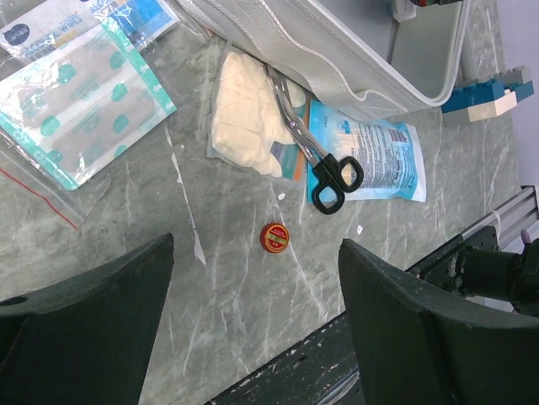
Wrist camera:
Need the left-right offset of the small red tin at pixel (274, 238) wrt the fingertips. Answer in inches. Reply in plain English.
For the fingers to line up with the small red tin at pixel (274, 238), the hand should shift 0.4 inches right.

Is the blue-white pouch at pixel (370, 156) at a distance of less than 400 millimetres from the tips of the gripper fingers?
Yes

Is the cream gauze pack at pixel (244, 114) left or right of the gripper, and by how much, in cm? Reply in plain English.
For the fingers to line up with the cream gauze pack at pixel (244, 114), the hand should shift 1.5 centimetres left.

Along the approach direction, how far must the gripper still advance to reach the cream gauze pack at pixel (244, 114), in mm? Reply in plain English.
Only counting the approach direction, the cream gauze pack at pixel (244, 114) is forward of the fingertip plane by 138 millimetres.

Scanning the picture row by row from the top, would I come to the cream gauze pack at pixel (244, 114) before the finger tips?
Yes.

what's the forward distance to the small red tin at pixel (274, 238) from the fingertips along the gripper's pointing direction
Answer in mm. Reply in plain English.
The small red tin at pixel (274, 238) lies ahead of the gripper tips, along the gripper axis, by 75 millimetres.

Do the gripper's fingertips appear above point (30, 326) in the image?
Yes.

